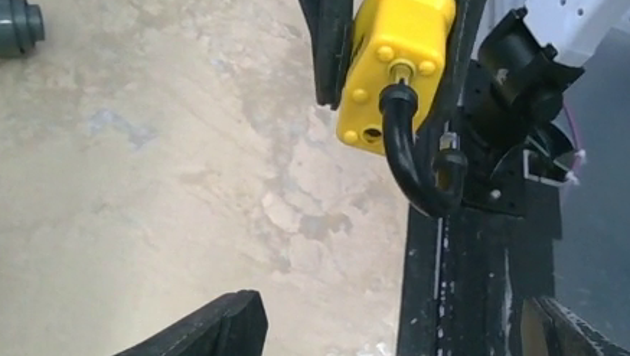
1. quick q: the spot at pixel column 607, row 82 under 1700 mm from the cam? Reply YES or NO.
YES
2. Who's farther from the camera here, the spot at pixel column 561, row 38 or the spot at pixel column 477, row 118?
The spot at pixel column 477, row 118 sits farther back.
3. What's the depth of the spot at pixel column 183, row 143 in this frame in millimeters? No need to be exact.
About 582 mm.
